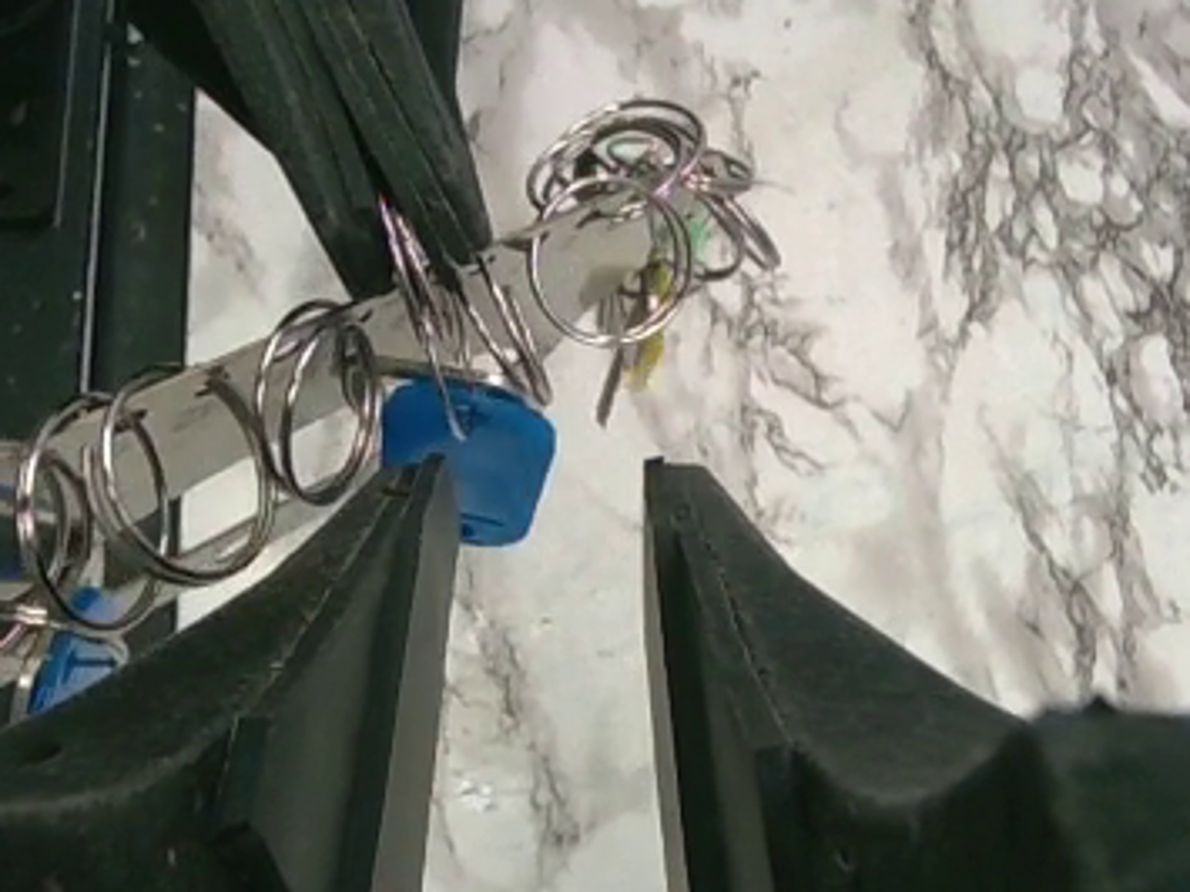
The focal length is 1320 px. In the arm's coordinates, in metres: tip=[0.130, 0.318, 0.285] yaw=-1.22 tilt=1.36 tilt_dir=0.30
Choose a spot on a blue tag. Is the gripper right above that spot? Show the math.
Blue tag: at (504, 454)
Going straight down, the gripper lands at: (357, 810)
Offset right in the picture ≈ -0.003 m
Offset up in the picture ≈ 0.007 m
Picture right, in the arm's axes = (cos(yaw), sin(yaw)) = (cos(-1.22), sin(-1.22)) = (0.344, -0.939)
Picture up, in the arm's axes = (-sin(yaw), cos(yaw)) = (0.939, 0.344)
Move = offset right × picture right + offset up × picture up = -0.003 × (0.344, -0.939) + 0.007 × (0.939, 0.344) = (0.006, 0.005) m
Goal = tip + move = (0.130, 0.318) + (0.006, 0.005) = (0.136, 0.323) m
Distance to move = √(0.006² + 0.005²) = 0.008 m
Lined up (within 0.02 m)? 0.008 < 0.02, so yes
